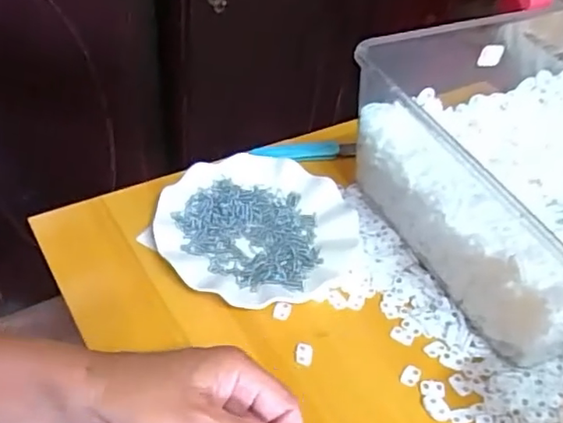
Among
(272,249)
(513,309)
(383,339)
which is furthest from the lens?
(272,249)

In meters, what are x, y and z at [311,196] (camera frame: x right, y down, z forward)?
(0.027, -0.010, 0.588)

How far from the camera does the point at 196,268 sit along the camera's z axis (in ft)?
1.641

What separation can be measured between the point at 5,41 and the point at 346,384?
23.78 inches

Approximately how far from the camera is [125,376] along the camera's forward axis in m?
0.309

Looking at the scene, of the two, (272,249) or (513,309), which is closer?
(513,309)

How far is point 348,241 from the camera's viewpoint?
543 mm

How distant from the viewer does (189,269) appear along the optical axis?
49.4 cm

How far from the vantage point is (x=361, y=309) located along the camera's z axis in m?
0.507

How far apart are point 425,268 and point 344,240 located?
7.8 cm

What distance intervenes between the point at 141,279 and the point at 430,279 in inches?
10.27

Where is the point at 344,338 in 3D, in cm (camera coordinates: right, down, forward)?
(5.1, 10.9, 48.3)

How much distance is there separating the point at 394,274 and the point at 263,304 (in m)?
0.136

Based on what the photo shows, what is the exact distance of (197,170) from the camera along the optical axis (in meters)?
0.591

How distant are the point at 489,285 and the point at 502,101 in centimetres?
24.8

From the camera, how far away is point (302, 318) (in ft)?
1.620

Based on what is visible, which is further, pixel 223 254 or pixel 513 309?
pixel 223 254

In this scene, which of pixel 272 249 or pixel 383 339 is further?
pixel 272 249

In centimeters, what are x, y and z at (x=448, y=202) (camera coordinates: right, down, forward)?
(13.4, -0.2, 49.8)

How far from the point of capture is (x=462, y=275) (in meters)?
0.506

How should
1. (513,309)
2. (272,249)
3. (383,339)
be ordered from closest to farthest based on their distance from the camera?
(513,309) → (383,339) → (272,249)

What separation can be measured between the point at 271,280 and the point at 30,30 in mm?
498

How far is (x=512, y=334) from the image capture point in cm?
45.2
